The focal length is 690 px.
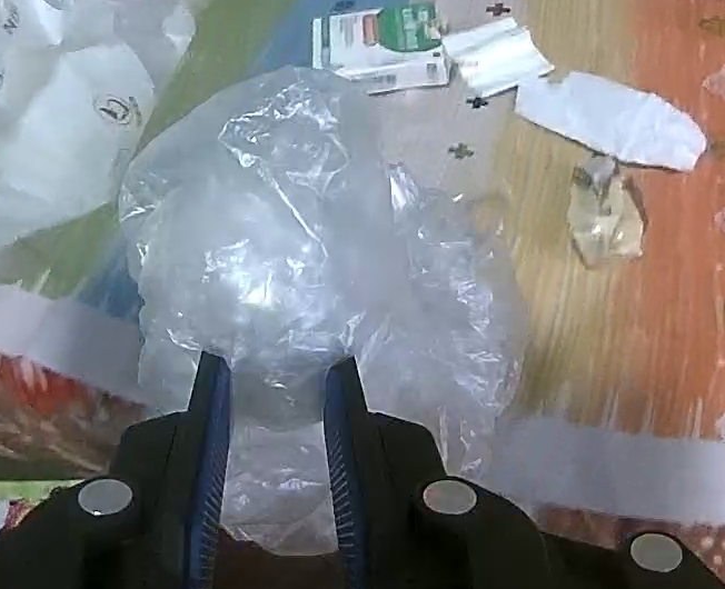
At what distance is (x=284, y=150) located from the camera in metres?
0.111

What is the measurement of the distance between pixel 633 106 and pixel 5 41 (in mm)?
386

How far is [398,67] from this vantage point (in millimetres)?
467

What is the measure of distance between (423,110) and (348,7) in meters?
0.164

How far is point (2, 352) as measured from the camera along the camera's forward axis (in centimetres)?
40.4

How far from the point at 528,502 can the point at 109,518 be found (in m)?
0.262

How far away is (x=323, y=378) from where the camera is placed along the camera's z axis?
11.2 centimetres

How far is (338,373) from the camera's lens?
108 millimetres

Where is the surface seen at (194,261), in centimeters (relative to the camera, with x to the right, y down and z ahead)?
(-2.7, -0.5, 10.9)

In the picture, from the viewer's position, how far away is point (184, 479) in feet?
0.273

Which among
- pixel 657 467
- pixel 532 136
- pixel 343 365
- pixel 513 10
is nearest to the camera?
pixel 343 365

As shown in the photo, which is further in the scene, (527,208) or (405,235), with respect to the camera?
(527,208)

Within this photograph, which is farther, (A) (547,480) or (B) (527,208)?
(B) (527,208)

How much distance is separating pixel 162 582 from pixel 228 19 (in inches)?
23.74

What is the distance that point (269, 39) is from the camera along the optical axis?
555mm

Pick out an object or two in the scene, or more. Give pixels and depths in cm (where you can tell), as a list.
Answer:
- white wrapper (609, 121): 41.5 cm
- small clear scrap (606, 225)
- green-and-white carton (384, 43): 47.7 cm
- crumpled clear plastic bag (304, 258)

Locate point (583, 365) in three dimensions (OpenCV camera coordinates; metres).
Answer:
(0.111, 0.037, 0.331)

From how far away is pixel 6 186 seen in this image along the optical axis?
0.125 metres
